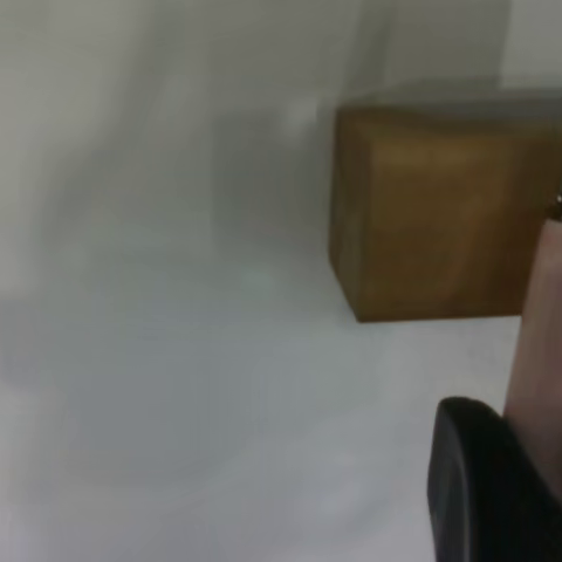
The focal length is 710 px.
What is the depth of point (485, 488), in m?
0.091
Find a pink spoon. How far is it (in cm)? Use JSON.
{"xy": [557, 340], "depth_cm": 10.9}
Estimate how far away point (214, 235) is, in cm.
14.2
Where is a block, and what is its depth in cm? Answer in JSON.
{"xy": [440, 211], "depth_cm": 11.2}
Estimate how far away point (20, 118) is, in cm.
13.0
